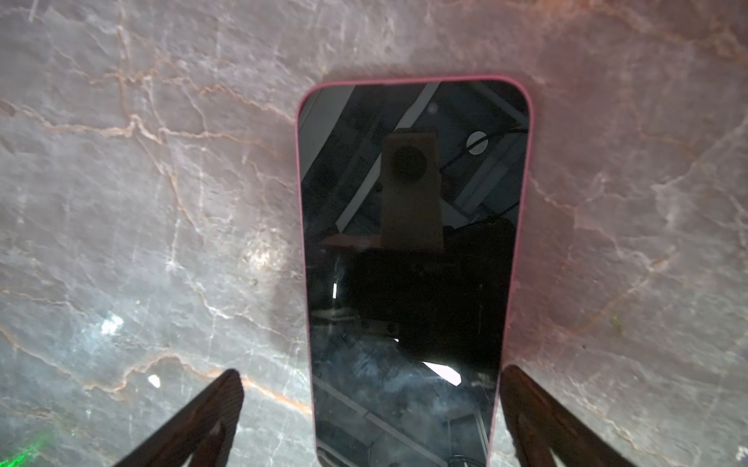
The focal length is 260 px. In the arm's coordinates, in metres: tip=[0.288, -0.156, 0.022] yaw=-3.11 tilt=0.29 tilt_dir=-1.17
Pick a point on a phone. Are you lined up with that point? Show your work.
Phone: at (448, 226)
Going straight down, the gripper lands at: (373, 365)
Gap right in the picture ≈ 0.026 m
Gap up in the picture ≈ 0.052 m
Picture right, in the arm's axes = (cos(yaw), sin(yaw)) = (cos(-3.11), sin(-3.11)) = (-1.000, -0.032)
Picture up, in the arm's axes = (-sin(yaw), cos(yaw)) = (0.032, -1.000)
Move = gap right * picture right + gap up * picture up = 0.026 * (-1.000, -0.032) + 0.052 * (0.032, -1.000) = (-0.024, -0.053) m
Target = tip + move = (0.288, -0.156) + (-0.024, -0.053) = (0.264, -0.209) m
Length of the move = sqrt((-0.024)^2 + (-0.053)^2) = 0.058 m
Lined up (within 0.02 m)? 0.058 >= 0.02, so no
